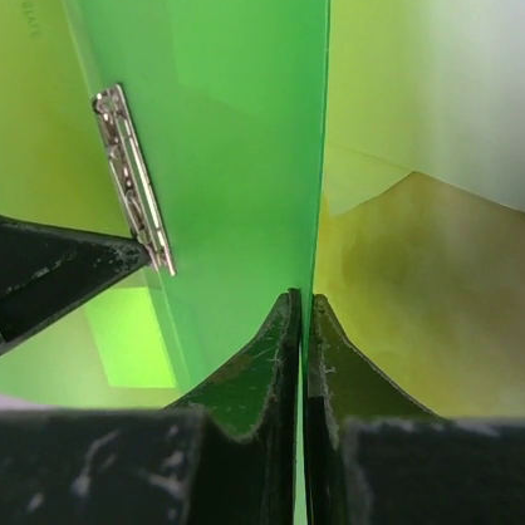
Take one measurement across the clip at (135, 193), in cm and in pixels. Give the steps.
Real size ≈ 9.9 cm
Edges: (104, 89), (159, 269)
Apparent size = sqrt((159 - 104)^2 + (269 - 89)^2) = 188 px
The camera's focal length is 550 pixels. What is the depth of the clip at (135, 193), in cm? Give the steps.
Depth = focal length * real size / apparent size = 550 * 9.9 / 188 = 29.0 cm
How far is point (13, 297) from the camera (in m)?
0.260
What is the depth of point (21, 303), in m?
0.262
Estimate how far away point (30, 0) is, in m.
0.289
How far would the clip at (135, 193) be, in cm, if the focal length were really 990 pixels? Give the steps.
Depth = focal length * real size / apparent size = 990 * 9.9 / 188 = 52.1 cm
